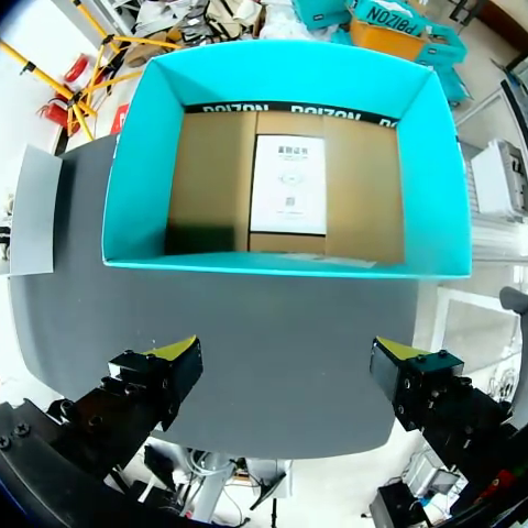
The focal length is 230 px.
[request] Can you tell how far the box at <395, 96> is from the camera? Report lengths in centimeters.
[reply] 26.0 centimeters
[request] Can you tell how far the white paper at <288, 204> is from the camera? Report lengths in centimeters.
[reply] 34.5 centimeters
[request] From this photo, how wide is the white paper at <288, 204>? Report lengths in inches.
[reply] 4.4 inches
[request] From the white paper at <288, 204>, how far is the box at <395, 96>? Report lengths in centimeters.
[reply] 24.7 centimeters
